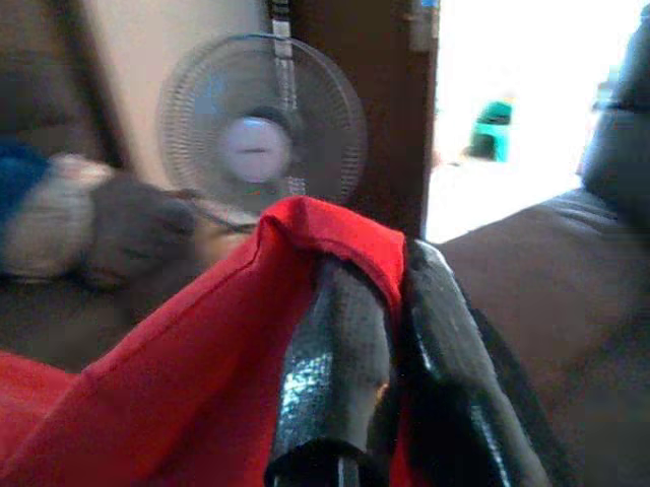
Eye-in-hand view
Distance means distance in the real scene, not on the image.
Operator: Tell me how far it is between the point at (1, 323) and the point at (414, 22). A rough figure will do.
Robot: Estimated: 1.30 m.
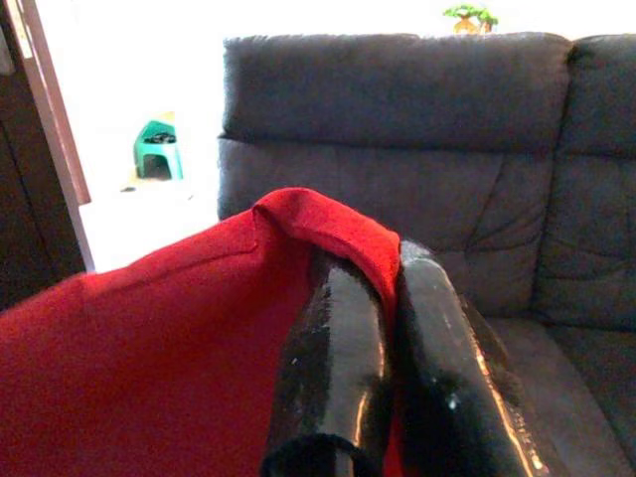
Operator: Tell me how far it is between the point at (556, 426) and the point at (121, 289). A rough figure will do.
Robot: Estimated: 0.63 m.
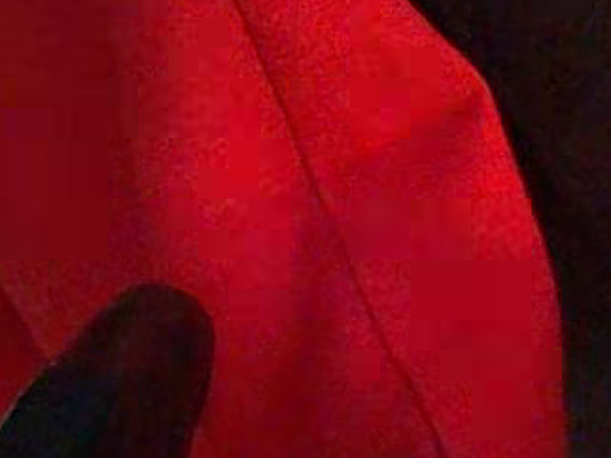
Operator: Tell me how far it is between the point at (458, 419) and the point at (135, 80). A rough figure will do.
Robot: Estimated: 0.08 m.
